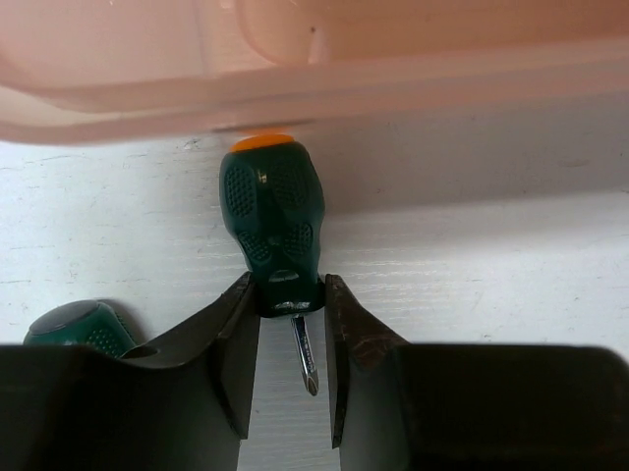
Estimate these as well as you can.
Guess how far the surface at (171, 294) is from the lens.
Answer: 15.2cm.
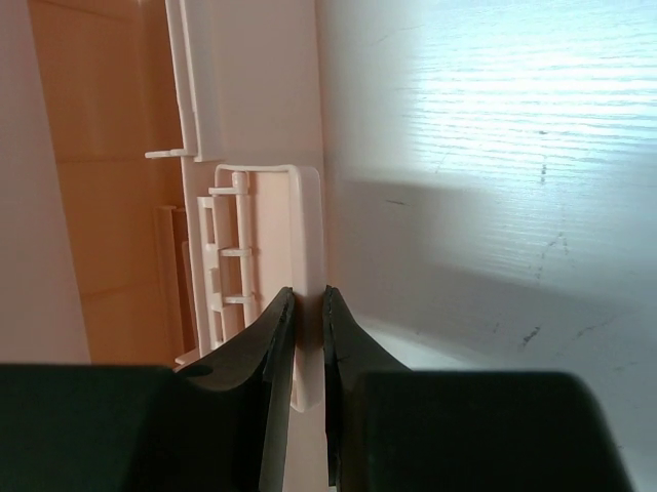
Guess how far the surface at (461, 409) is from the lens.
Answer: 3.2cm.
